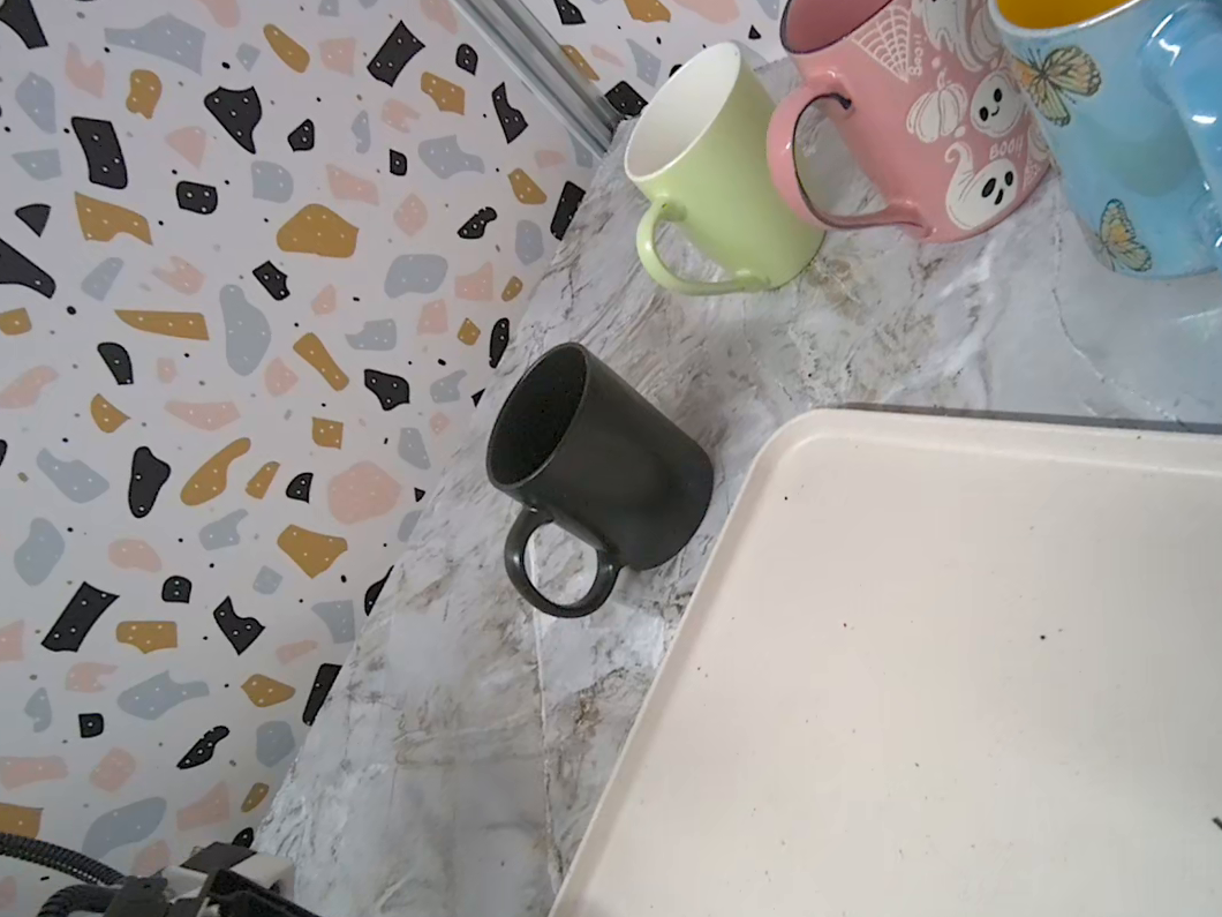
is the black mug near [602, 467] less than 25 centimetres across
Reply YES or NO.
YES.
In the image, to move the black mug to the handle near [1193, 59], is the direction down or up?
Up.
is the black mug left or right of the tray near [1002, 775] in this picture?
Left.
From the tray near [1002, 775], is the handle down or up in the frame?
Up.
